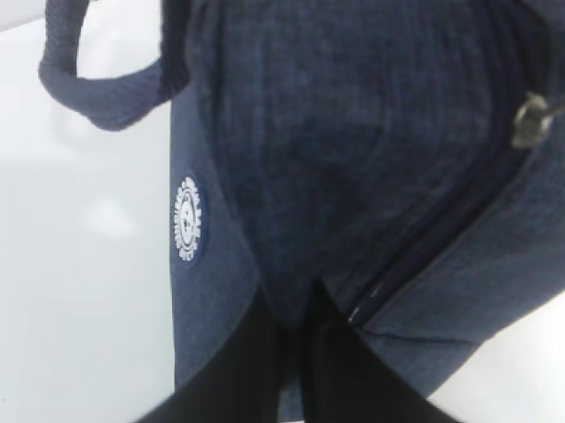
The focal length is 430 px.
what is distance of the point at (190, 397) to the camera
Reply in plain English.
I'd estimate 6.8 cm.
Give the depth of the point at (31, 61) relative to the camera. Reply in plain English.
Its depth is about 35.7 cm.
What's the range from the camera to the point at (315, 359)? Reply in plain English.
It's about 7.9 cm away.
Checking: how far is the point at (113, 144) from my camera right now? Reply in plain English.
That's 31.1 cm.
